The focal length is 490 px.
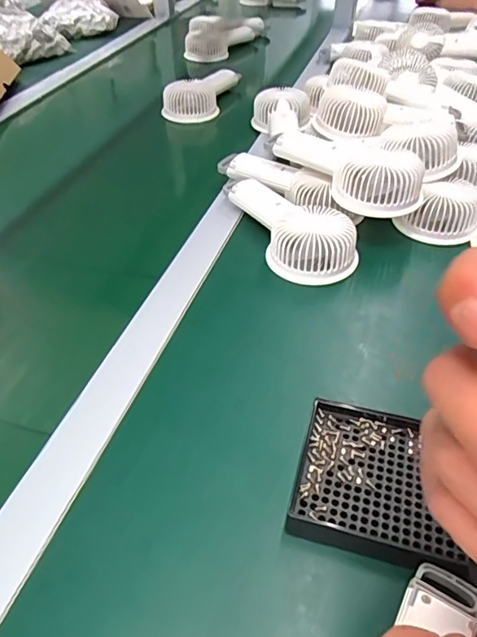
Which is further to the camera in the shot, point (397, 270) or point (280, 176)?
point (280, 176)

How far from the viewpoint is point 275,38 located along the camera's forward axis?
1.301 metres

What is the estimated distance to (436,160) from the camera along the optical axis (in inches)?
20.20

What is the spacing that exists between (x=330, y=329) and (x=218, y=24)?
0.839 meters

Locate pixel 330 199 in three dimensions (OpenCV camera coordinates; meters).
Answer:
(0.094, -0.121, 0.498)

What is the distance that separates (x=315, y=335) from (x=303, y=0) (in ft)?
3.684

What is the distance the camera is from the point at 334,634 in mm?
260

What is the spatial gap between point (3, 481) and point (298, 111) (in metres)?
0.583

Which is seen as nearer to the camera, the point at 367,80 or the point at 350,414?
the point at 350,414

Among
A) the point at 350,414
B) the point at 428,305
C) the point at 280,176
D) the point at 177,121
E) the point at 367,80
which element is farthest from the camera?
the point at 177,121

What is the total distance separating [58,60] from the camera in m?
0.962

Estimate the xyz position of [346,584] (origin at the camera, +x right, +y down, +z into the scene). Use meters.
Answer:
(0.061, 0.150, 0.276)

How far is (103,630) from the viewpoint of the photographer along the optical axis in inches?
11.76

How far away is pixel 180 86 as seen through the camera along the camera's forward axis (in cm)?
73.2

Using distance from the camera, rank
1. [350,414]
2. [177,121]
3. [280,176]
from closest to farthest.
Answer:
[350,414], [280,176], [177,121]

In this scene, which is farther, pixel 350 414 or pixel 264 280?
pixel 264 280

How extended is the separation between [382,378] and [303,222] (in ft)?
0.558

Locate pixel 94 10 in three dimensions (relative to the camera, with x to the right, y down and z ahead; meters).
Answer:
(-0.303, -0.648, 1.031)

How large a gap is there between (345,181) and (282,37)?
40.04 inches

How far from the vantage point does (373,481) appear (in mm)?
307

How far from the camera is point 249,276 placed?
1.536ft

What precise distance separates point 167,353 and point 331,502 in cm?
17.2

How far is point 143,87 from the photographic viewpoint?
1.292m
